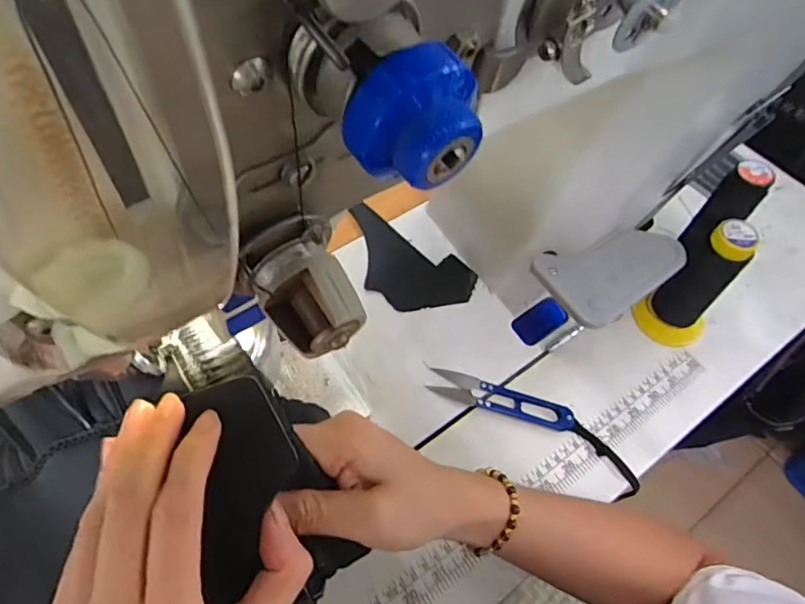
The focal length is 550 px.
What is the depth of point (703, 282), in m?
0.433
